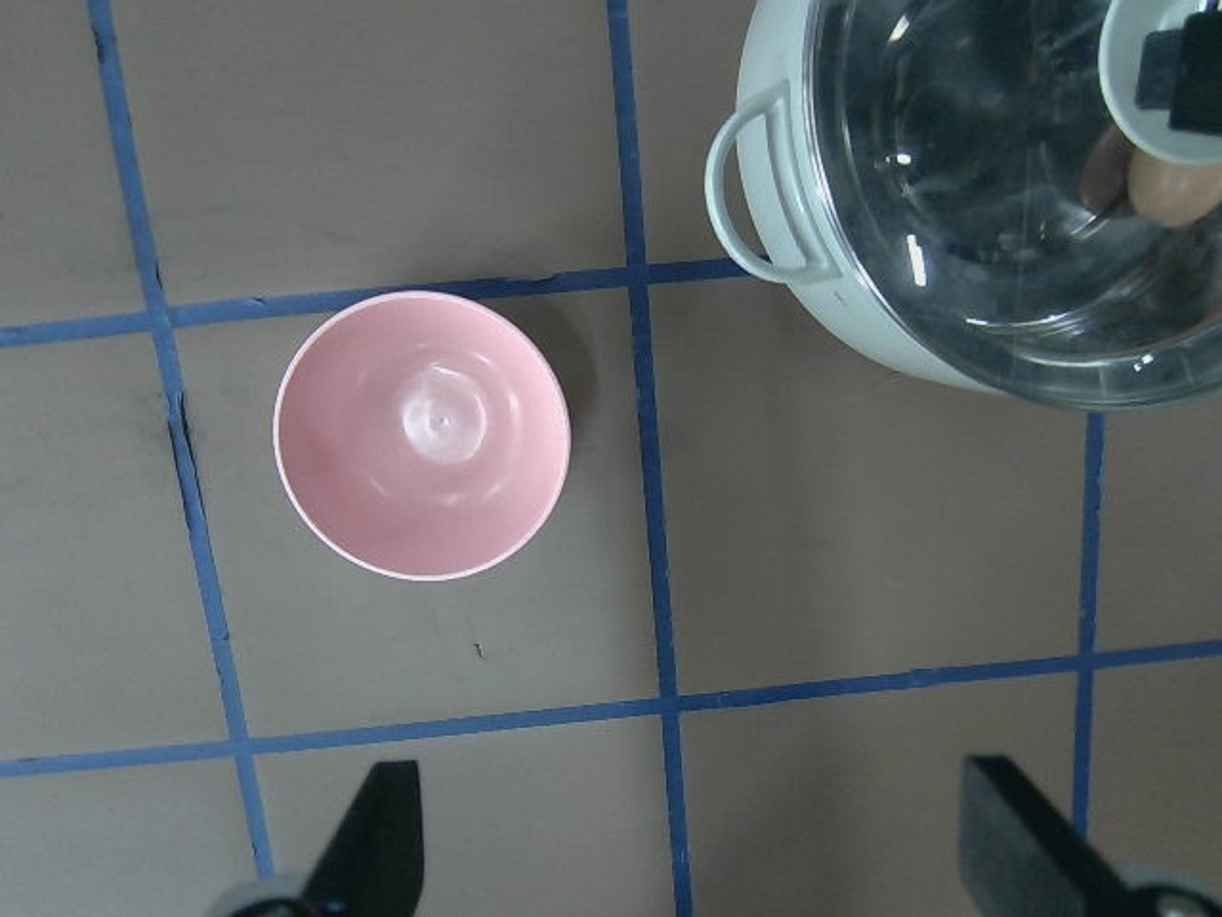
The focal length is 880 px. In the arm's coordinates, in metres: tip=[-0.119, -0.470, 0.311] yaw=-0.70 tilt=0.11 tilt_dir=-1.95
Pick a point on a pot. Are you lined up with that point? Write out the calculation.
Pot: at (940, 161)
Where the gripper would land: (619, 449)
Gap right in the image ~ 0.145 m
Gap up in the image ~ 0.139 m
Image right, in the arm's axes = (cos(yaw), sin(yaw)) = (cos(-0.70), sin(-0.70)) = (0.765, -0.644)
Image up, in the arm's axes = (-sin(yaw), cos(yaw)) = (0.644, 0.765)
Move = gap right * image right + gap up * image up = 0.145 * (0.765, -0.644) + 0.139 * (0.644, 0.765) = (0.200, 0.013) m
Goal = tip + move = (-0.119, -0.470) + (0.200, 0.013) = (0.081, -0.457) m
Distance to move = sqrt(0.200**2 + 0.013**2) = 0.200 m
Lined up (within 0.02 m)? 0.200 >= 0.02, so no
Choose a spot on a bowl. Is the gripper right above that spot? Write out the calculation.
Bowl: at (422, 415)
Where the gripper would land: (619, 449)
Gap right in the image ~ -0.100 m
Gap up in the image ~ 0.021 m
Image right, in the arm's axes = (cos(yaw), sin(yaw)) = (cos(-0.70), sin(-0.70)) = (0.765, -0.644)
Image up, in the arm's axes = (-sin(yaw), cos(yaw)) = (0.644, 0.765)
Move = gap right * image right + gap up * image up = -0.100 * (0.765, -0.644) + 0.021 * (0.644, 0.765) = (-0.063, 0.080) m
Goal = tip + move = (-0.119, -0.470) + (-0.063, 0.080) = (-0.182, -0.390) m
Distance to move = sqrt((-0.063)**2 + 0.080**2) = 0.102 m
Lined up (within 0.02 m)? 0.102 >= 0.02, so no
